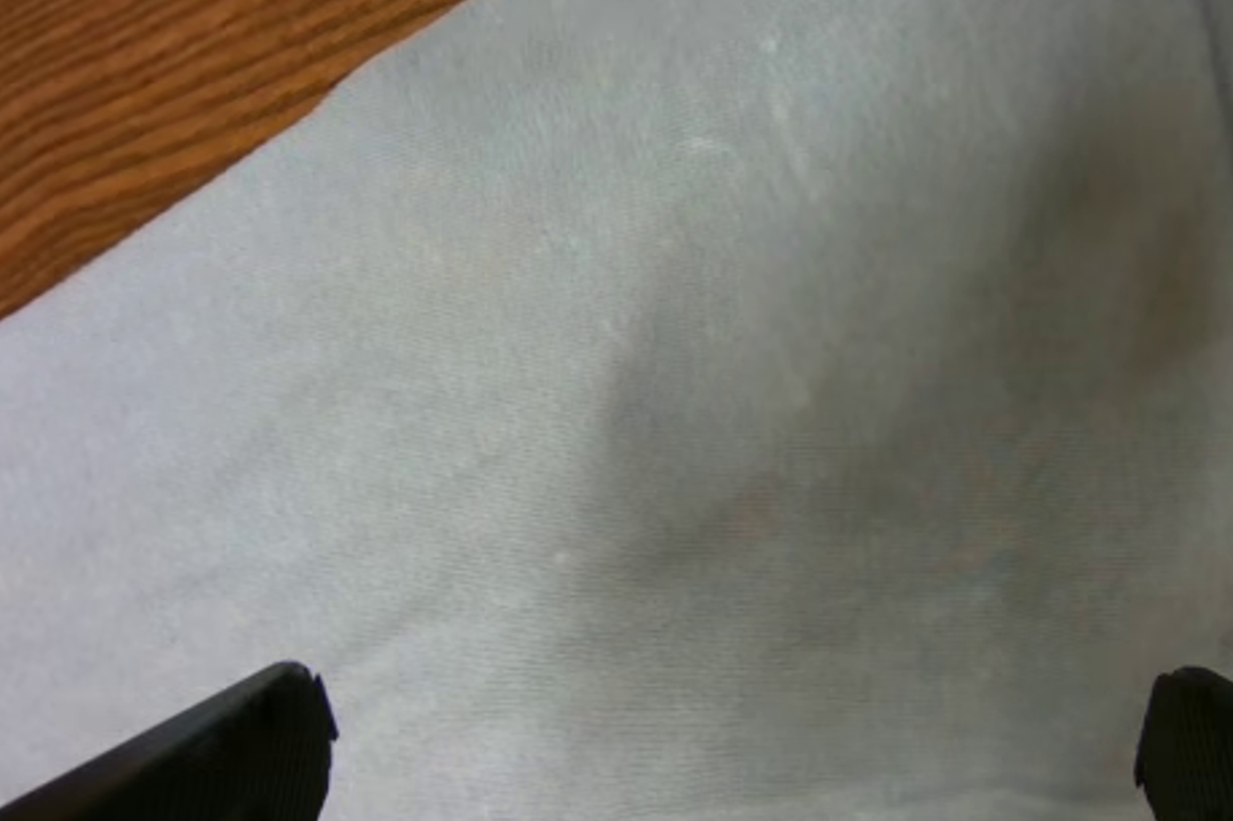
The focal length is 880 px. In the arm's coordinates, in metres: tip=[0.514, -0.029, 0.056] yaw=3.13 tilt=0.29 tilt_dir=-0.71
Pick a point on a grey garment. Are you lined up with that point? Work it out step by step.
Grey garment: at (792, 372)
Going straight down, the gripper lands at: (812, 515)
Error right in the image ~ -0.004 m
Error up in the image ~ 0.025 m
Image right, in the arm's axes = (cos(yaw), sin(yaw)) = (cos(3.13), sin(3.13)) = (-1.000, 0.012)
Image up, in the arm's axes = (-sin(yaw), cos(yaw)) = (-0.012, -1.000)
Move = error right * image right + error up * image up = -0.004 * (-1.000, 0.012) + 0.025 * (-0.012, -1.000) = (0.004, -0.025) m
Goal = tip + move = (0.514, -0.029) + (0.004, -0.025) = (0.518, -0.054) m
Distance to move = sqrt(0.004**2 + (-0.025)**2) = 0.025 m
Lined up (within 0.02 m)? 0.025 >= 0.02, so no
